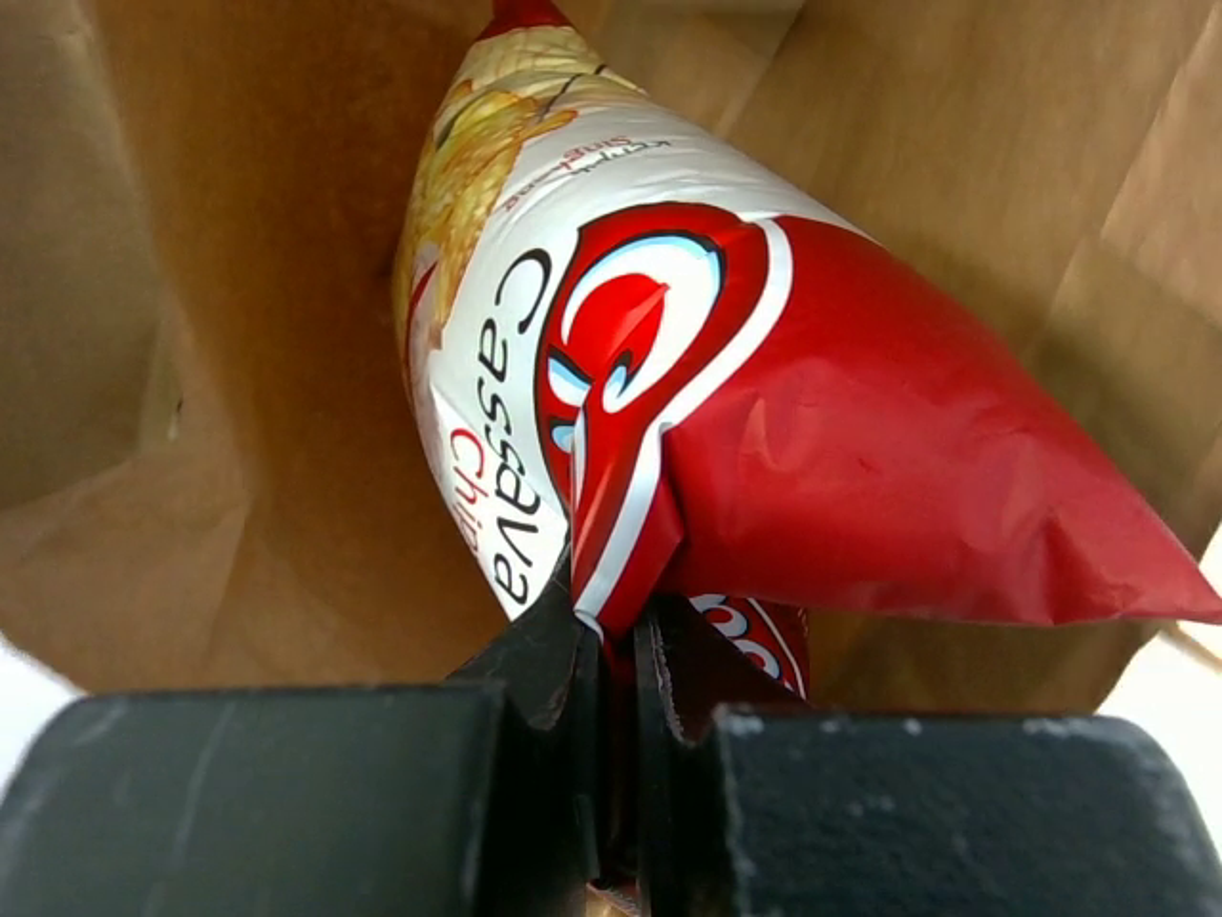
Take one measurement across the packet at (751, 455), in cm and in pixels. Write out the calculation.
Physical span ≈ 6.9 cm
Edges: (617, 638), (895, 261)
Span in pixels = √((895 − 617)² + (638 − 261)²) = 468 px
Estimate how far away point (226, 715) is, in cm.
3.3
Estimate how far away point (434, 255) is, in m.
0.16
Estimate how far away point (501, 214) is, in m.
0.14
